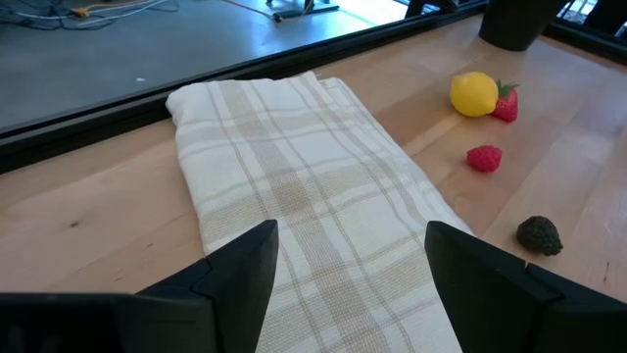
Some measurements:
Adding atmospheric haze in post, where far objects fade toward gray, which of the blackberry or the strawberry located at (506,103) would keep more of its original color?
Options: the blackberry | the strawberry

the blackberry

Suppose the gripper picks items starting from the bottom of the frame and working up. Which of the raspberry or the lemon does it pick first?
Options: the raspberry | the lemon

the raspberry

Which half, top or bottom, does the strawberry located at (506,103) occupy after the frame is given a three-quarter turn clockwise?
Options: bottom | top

top

